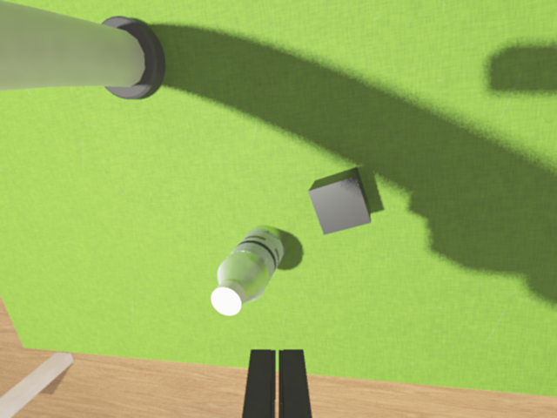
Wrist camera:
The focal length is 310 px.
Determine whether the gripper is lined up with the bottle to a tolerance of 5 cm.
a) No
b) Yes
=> a) No
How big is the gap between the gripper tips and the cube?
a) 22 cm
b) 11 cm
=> a) 22 cm
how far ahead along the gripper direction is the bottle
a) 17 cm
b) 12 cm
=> a) 17 cm
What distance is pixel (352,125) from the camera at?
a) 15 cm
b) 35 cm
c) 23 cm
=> b) 35 cm
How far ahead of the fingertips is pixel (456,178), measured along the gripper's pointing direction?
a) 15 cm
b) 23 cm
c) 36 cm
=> b) 23 cm
